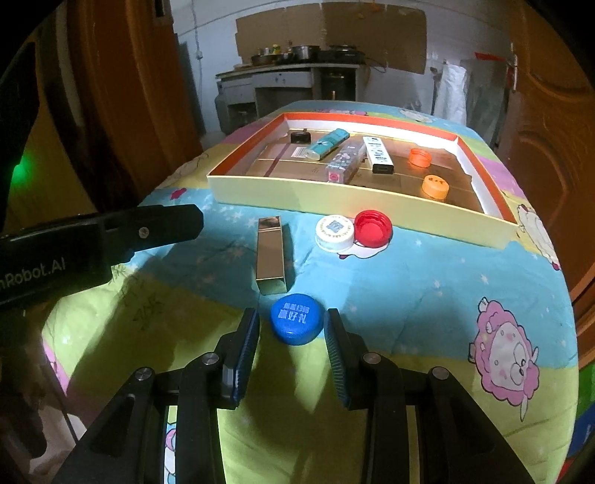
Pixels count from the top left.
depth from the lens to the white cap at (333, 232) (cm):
16.7
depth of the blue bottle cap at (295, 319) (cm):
11.9
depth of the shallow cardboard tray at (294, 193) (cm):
18.8
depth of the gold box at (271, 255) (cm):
15.3
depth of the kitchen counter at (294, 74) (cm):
129.7
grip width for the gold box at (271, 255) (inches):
0.7
